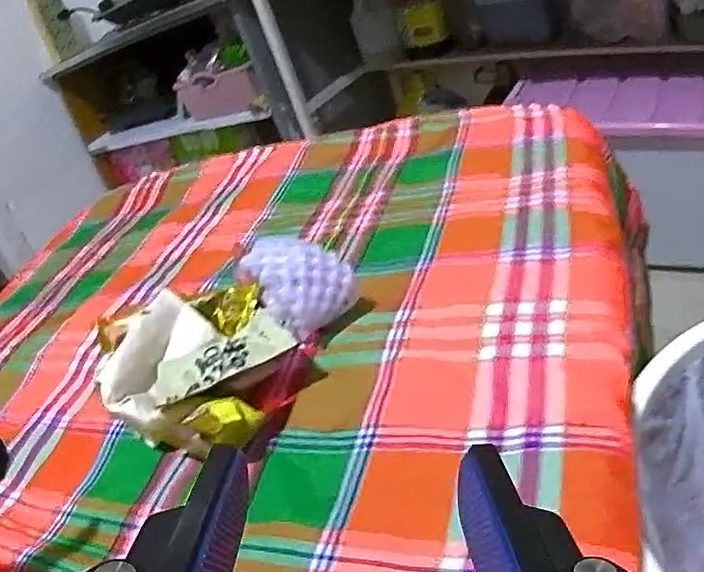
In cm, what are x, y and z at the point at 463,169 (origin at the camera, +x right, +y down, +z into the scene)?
(8.8, -9.2, 46.0)

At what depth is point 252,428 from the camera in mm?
273

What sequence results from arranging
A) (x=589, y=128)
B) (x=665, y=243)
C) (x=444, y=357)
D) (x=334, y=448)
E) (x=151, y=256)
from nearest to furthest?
(x=334, y=448) → (x=444, y=357) → (x=589, y=128) → (x=151, y=256) → (x=665, y=243)

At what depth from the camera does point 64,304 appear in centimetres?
50.2

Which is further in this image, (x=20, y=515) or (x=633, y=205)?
(x=633, y=205)

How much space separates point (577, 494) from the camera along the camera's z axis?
208mm

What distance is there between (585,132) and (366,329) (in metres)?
0.28

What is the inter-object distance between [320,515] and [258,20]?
3.454ft

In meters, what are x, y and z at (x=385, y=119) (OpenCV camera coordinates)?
(0.085, -0.420, 1.459)

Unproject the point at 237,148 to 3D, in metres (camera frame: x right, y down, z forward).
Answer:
(-0.273, -0.329, 1.378)

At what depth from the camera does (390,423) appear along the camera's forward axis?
271 mm

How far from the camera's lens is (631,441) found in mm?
229

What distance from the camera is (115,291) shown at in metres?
0.48

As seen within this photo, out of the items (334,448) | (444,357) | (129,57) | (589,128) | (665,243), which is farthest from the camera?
(129,57)

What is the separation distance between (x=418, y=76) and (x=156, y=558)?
1.42m

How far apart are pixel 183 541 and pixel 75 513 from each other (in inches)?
9.69

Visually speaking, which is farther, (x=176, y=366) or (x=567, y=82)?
(x=567, y=82)

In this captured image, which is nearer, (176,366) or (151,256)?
(176,366)

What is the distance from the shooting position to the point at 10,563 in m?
0.25

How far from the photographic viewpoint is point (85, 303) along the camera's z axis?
1.544ft

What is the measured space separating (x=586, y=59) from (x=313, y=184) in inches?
36.62

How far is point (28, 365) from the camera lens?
0.43 meters

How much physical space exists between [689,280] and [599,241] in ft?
2.72
